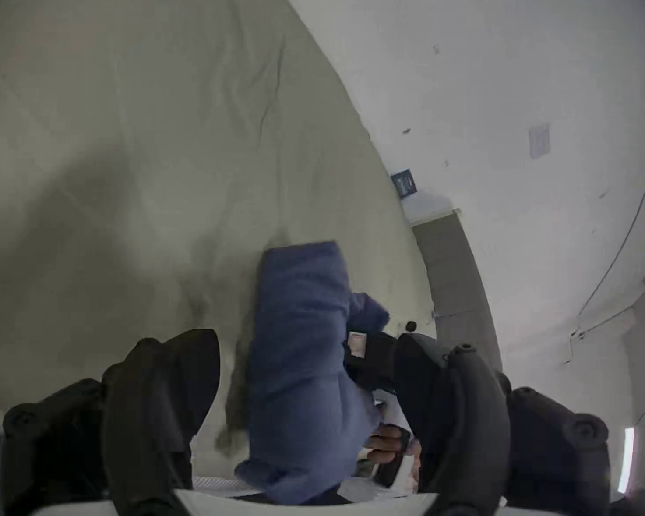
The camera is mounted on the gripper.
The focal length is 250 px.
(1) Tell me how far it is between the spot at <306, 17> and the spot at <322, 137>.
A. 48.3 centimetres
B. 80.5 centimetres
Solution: B.
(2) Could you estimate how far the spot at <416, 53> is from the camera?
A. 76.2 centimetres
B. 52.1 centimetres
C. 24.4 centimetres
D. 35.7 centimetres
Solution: A.
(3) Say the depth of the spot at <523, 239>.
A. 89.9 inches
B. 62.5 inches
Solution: B.
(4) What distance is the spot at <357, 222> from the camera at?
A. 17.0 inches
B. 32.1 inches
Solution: A.
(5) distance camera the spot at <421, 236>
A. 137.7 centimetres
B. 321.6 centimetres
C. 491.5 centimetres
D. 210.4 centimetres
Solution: A.
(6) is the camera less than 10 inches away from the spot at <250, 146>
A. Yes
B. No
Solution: A.
